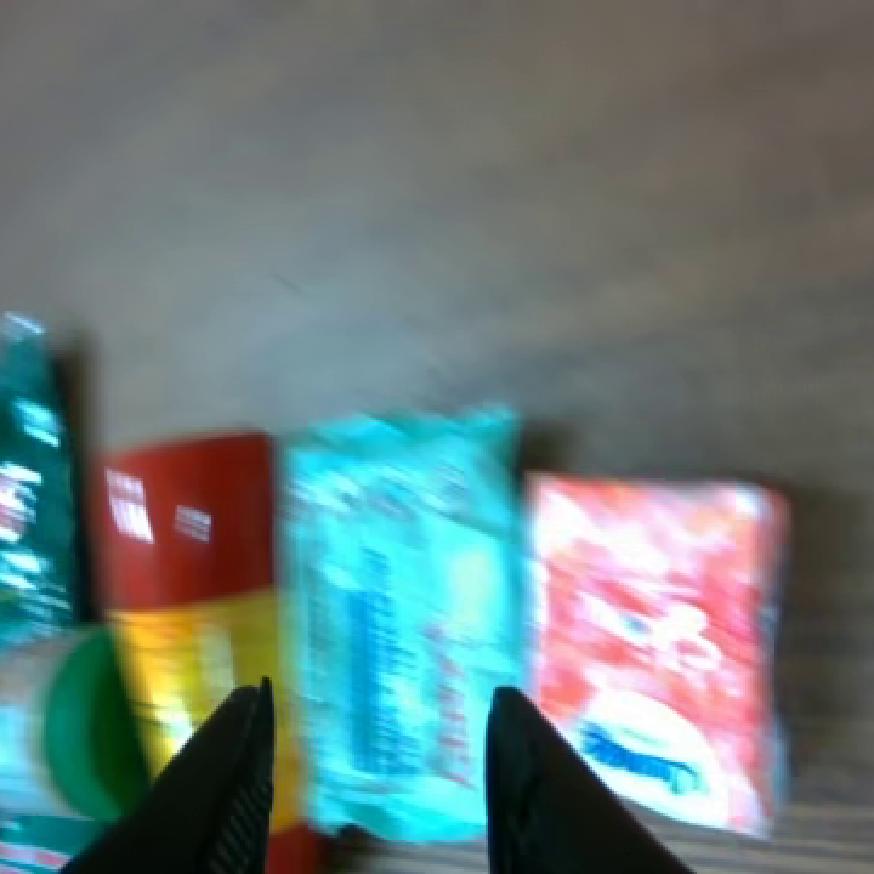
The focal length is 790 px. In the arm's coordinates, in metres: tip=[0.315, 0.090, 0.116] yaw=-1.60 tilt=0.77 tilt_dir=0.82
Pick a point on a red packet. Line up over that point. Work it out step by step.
Red packet: pixel (654, 549)
Going straight down, the gripper lands at: (641, 613)
Offset right in the image ≈ 0.004 m
Offset up in the image ≈ 0.014 m
Image right, in the arm's axes = (cos(yaw), sin(yaw)) = (cos(-1.60), sin(-1.60)) = (-0.029, -1.000)
Image up, in the arm's axes = (-sin(yaw), cos(yaw)) = (1.000, -0.029)
Move = offset right × image right + offset up × image up = 0.004 × (-0.029, -1.000) + 0.014 × (1.000, -0.029) = (0.014, -0.004) m
Goal = tip + move = (0.315, 0.090) + (0.014, -0.004) = (0.329, 0.086) m
Length of the move = √(0.014² + (-0.004)²) = 0.015 m
Lined up before moving (within 0.02 m)? 0.015 < 0.02, so yes
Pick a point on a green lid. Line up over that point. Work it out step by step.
Green lid: pixel (98, 765)
Going straight down, the gripper lands at: (641, 613)
Offset right in the image ≈ -0.156 m
Offset up in the image ≈ -0.060 m
Image right, in the arm's axes = (cos(yaw), sin(yaw)) = (cos(-1.60), sin(-1.60)) = (-0.029, -1.000)
Image up, in the arm's axes = (-sin(yaw), cos(yaw)) = (1.000, -0.029)
Move = offset right × image right + offset up × image up = -0.156 × (-0.029, -1.000) + (-0.060) × (1.000, -0.029) = (-0.055, 0.158) m
Goal = tip + move = (0.315, 0.090) + (-0.055, 0.158) = (0.260, 0.248) m
Length of the move = √((-0.055)² + 0.158²) = 0.167 m
Lined up before moving (within 0.02 m)? 0.167 ≥ 0.02, so no
